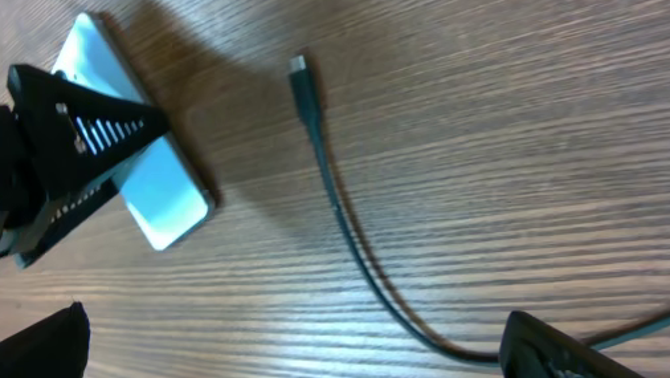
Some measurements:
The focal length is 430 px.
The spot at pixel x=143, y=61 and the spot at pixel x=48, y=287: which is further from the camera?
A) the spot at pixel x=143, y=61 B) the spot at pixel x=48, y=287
B
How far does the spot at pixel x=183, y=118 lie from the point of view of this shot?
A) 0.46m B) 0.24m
B
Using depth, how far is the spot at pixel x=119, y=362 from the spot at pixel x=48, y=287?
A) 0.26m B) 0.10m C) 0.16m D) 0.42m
B
